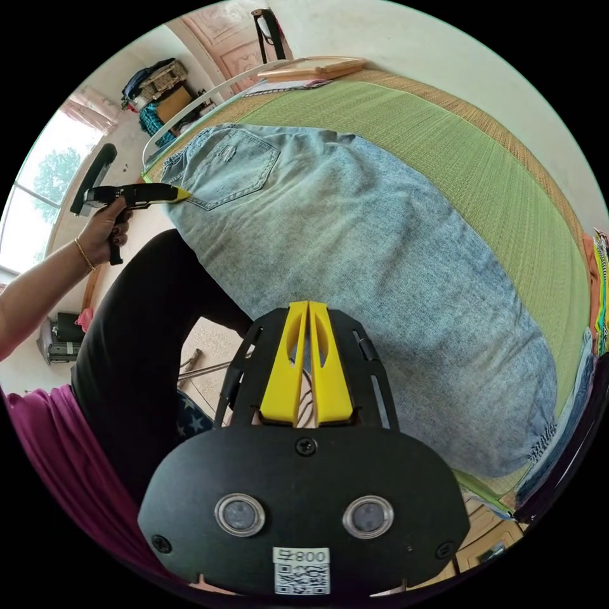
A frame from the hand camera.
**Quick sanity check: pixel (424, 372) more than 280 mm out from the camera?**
No

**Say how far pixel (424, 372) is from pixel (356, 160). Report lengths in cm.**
Close to 31.8 cm.

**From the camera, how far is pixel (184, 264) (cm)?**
Somewhere near 26.8 cm.

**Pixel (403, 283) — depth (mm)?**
Somewhere near 185 mm.

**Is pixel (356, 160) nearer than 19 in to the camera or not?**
Yes

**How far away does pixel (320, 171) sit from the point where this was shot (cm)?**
About 23.5 cm from the camera.

